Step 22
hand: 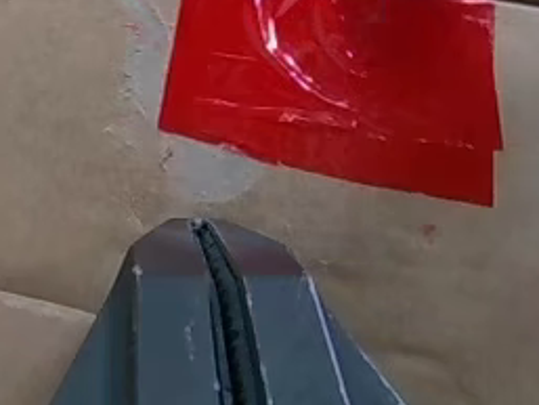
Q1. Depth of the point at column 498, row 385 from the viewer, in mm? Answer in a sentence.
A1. The distance between the camera and the point at column 498, row 385 comes out to 104mm.

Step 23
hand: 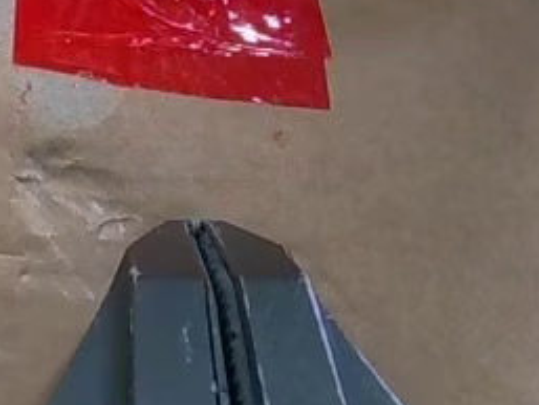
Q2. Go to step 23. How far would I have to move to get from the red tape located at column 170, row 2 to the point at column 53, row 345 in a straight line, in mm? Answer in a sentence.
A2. The segment joining the red tape located at column 170, row 2 and the point at column 53, row 345 has a length of 55mm.

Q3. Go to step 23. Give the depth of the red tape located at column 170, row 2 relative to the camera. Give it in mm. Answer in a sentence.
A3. Looking through the camera, the red tape located at column 170, row 2 is about 122mm away.

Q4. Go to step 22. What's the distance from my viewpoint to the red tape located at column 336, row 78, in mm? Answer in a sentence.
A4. The distance from the camera to the red tape located at column 336, row 78 is 123mm.

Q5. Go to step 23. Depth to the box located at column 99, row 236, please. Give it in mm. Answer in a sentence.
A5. In camera coordinates, the box located at column 99, row 236 has a depth of 103mm.

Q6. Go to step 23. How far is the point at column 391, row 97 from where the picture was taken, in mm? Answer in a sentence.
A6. The point at column 391, row 97 has a depth from the camera of 126mm.

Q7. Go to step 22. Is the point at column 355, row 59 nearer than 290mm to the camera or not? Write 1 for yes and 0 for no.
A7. 1

